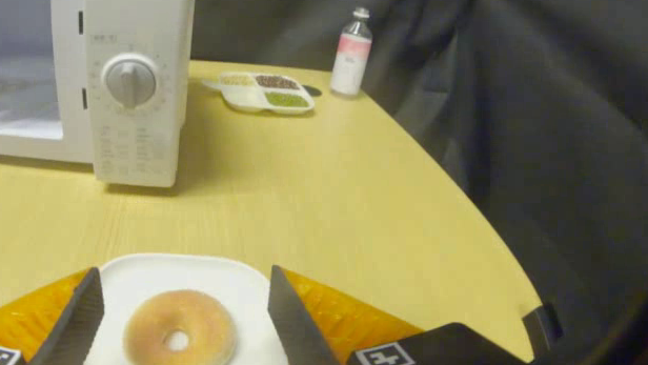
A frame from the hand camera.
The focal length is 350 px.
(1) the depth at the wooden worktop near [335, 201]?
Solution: Maybe 0.398 m.
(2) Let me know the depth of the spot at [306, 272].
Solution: I'd say 0.301 m.
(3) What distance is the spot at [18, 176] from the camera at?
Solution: 0.253 m, roughly.
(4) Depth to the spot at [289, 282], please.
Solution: It's roughly 0.144 m from the lens.
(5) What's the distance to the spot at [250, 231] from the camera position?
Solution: It's roughly 0.320 m from the lens.
